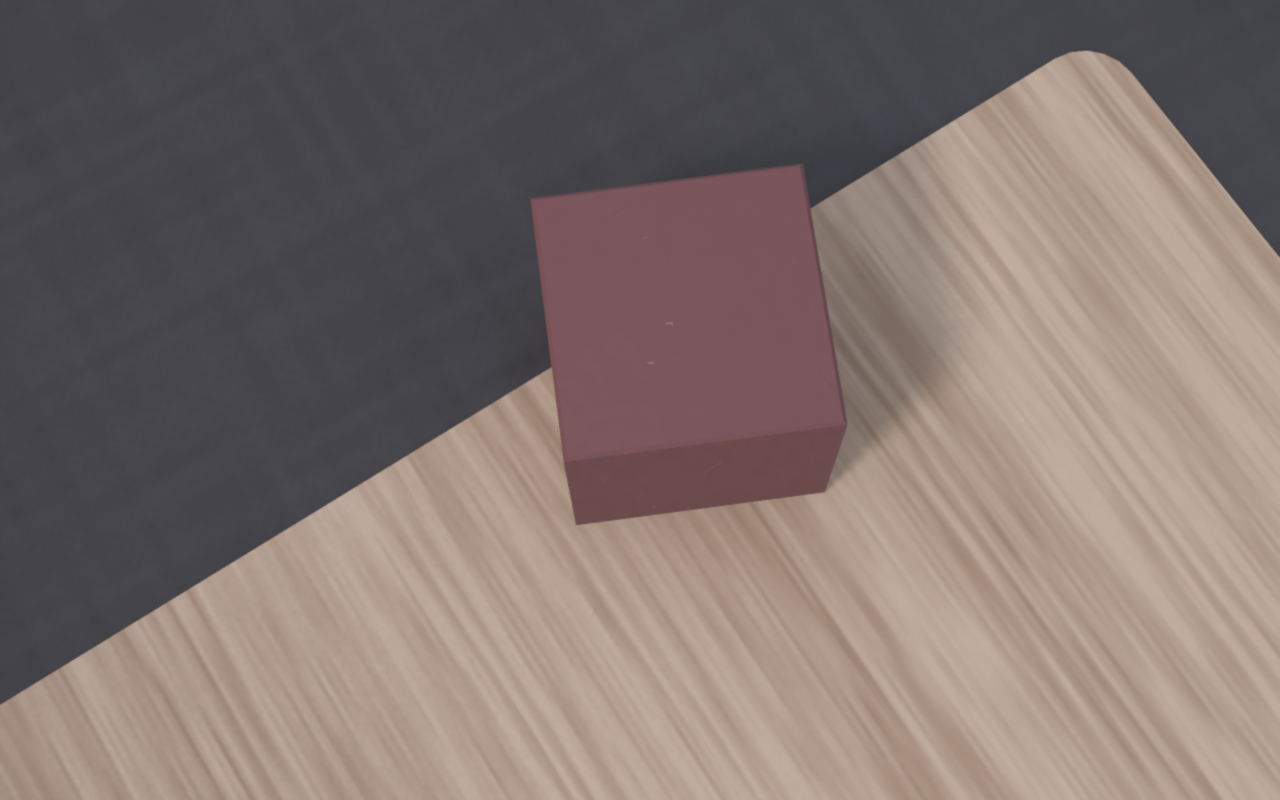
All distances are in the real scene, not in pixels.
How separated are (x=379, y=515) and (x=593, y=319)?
0.06 meters

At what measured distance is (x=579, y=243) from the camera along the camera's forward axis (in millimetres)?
276

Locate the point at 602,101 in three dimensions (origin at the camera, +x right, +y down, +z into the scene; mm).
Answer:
(-7, -52, 328)

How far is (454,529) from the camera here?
1.001 ft

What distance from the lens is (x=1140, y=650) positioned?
0.978ft

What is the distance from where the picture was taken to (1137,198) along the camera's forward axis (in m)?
0.32

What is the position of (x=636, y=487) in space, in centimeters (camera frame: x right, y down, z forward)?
(-0.1, 1.3, 28.6)

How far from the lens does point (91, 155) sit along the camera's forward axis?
1.069 ft

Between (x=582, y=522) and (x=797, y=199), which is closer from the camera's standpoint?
(x=797, y=199)

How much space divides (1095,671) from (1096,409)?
4.3 centimetres

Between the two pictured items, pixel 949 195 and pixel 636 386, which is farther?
pixel 949 195

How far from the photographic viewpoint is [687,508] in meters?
0.30

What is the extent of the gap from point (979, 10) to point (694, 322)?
98mm

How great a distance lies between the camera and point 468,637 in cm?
30.0

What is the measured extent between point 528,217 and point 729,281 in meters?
0.06

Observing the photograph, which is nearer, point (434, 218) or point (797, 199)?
point (797, 199)

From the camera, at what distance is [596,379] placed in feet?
0.88
